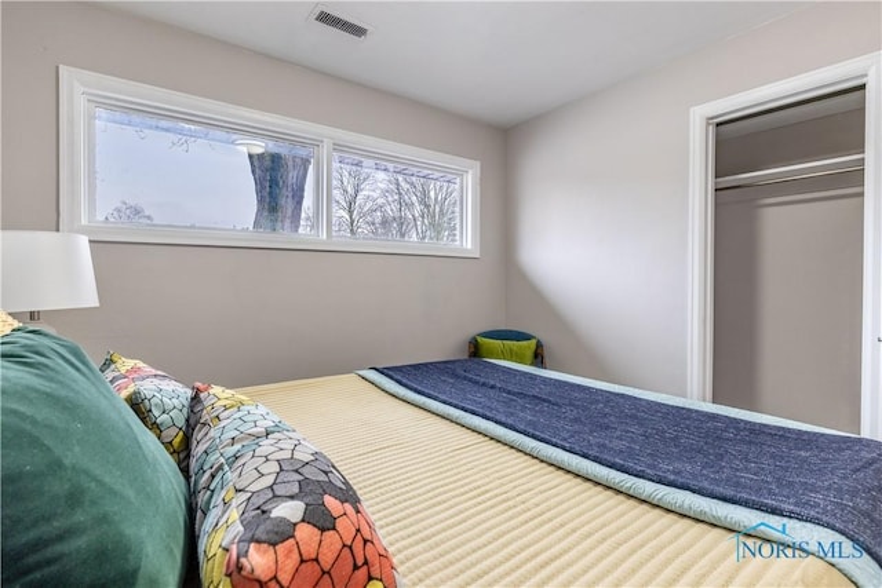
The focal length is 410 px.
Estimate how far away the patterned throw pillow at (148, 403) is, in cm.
91.1
